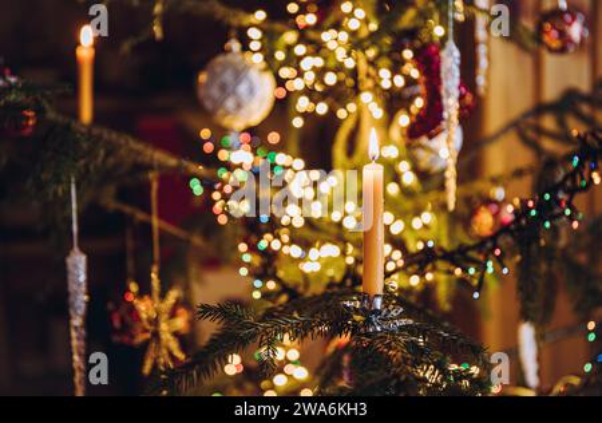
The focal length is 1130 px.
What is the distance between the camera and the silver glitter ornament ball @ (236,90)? 96.1 centimeters
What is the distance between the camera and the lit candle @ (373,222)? 66.5 centimeters
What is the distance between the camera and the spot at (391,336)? 64.6 centimeters
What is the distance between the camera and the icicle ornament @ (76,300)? 82.6 centimeters
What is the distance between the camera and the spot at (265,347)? 66.0 centimeters
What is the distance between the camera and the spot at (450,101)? 81.3 centimeters
